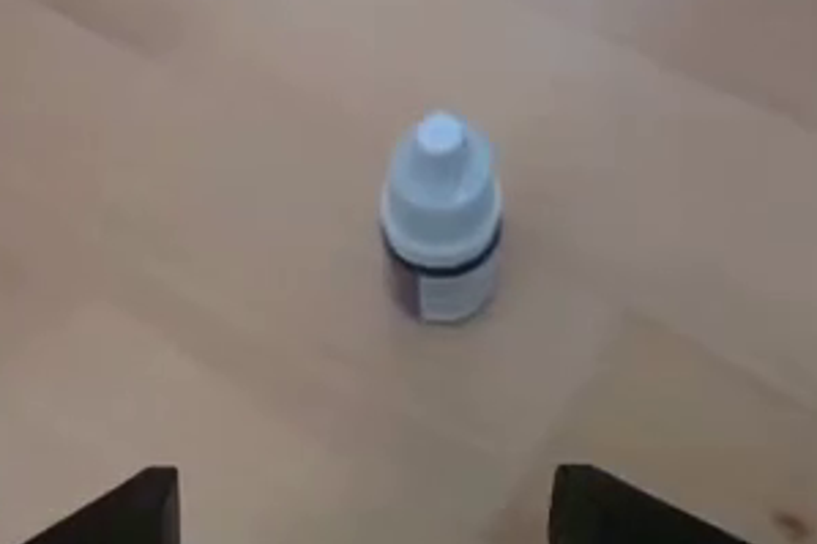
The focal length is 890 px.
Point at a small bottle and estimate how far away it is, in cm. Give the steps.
Location: (441, 189)
Edge pixels: (381, 217), (501, 217)
Apparent size = 501 - 381 = 120 px
Real size: about 1.8 cm
Distance from the camera = focal length * real size / apparent size = 890 * 1.8 / 120 = 13.3 cm
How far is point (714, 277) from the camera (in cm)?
15.4
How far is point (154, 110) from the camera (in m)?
0.18
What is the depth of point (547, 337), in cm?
15.5
